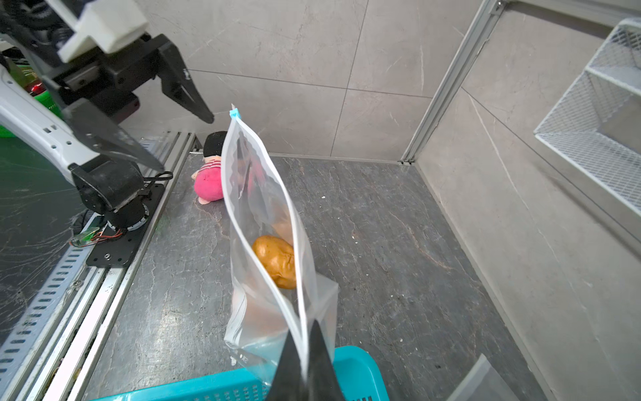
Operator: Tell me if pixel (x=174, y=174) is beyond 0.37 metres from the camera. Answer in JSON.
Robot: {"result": true}
